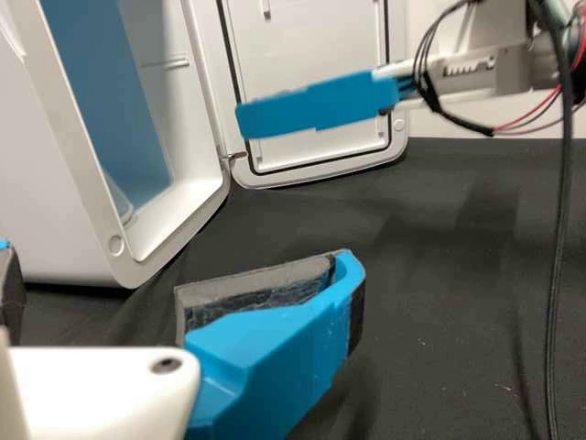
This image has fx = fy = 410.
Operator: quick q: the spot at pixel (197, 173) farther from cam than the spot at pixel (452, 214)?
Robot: Yes.
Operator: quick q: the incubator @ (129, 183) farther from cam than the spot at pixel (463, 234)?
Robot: Yes.
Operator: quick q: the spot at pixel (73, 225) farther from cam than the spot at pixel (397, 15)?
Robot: No.
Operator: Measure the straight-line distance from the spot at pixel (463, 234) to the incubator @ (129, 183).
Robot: ~39.8 cm.
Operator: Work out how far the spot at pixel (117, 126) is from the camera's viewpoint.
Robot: ~49.9 cm.
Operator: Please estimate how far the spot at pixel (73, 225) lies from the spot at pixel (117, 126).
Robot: ~19.5 cm.
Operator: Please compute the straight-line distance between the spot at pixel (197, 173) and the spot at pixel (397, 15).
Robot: ~33.4 cm.
